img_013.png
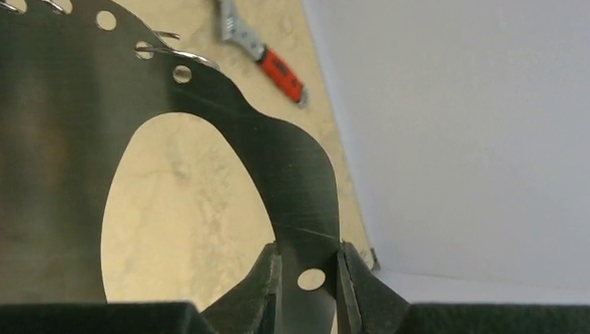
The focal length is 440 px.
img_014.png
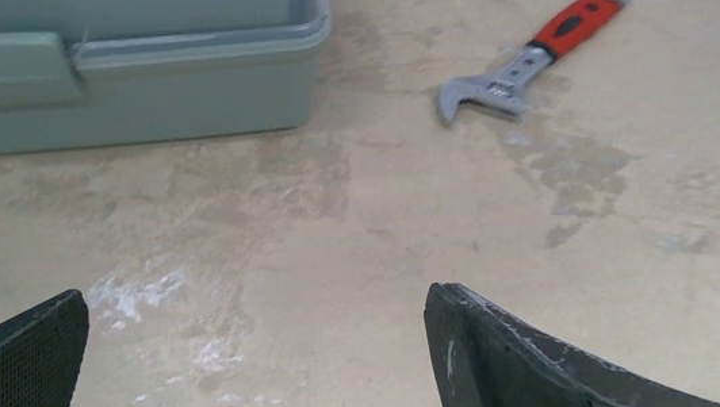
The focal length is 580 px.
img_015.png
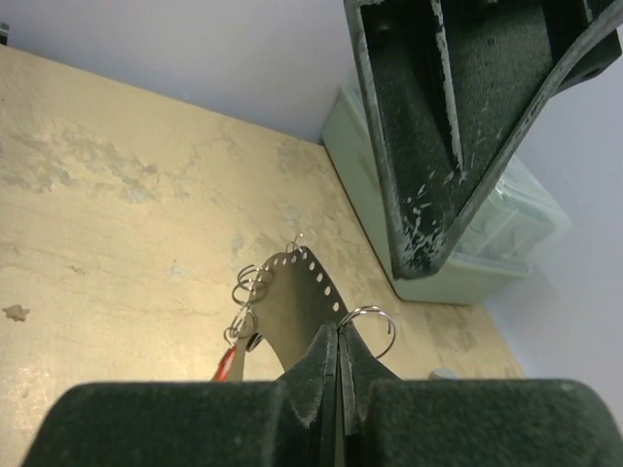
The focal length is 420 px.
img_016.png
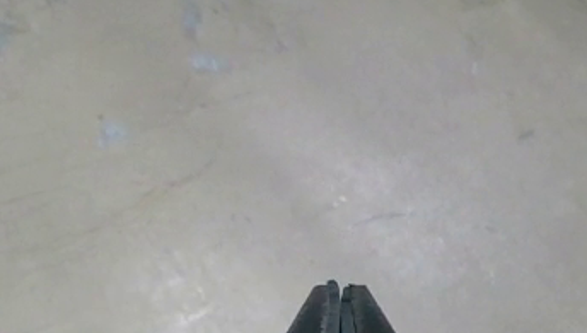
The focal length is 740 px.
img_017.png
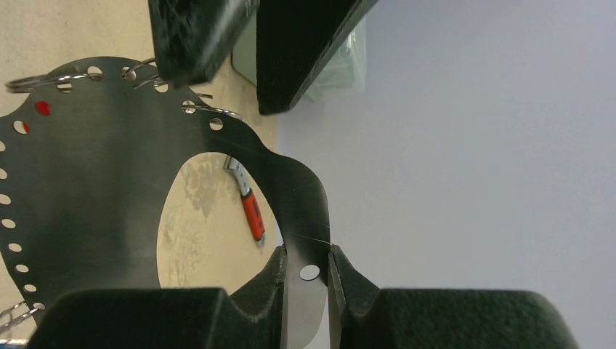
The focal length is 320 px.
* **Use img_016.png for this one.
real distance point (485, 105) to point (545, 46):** 5.9 centimeters
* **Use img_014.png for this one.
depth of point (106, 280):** 39.4 centimeters
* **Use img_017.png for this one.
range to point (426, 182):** 68.8 centimeters
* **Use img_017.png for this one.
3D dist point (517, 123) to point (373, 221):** 36.1 centimeters
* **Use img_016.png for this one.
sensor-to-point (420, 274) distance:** 37.0 centimeters
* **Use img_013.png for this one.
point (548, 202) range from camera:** 71.2 centimeters
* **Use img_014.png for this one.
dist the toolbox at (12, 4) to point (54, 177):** 14.9 centimeters
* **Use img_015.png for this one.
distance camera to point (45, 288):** 36.6 centimeters
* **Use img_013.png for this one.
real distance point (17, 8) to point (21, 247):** 5.7 centimeters
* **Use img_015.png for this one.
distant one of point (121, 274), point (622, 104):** point (622, 104)
